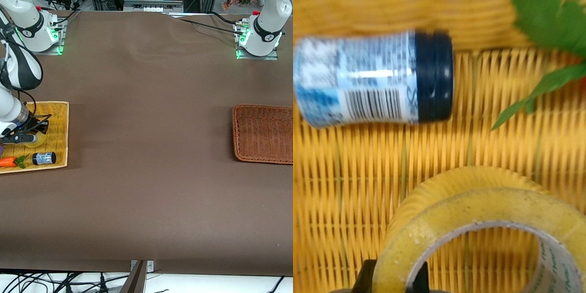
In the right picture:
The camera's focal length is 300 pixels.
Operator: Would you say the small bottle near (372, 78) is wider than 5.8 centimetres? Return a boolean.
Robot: false
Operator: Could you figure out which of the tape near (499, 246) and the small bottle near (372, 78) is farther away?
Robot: the tape
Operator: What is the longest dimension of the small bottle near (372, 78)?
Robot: 78 millimetres
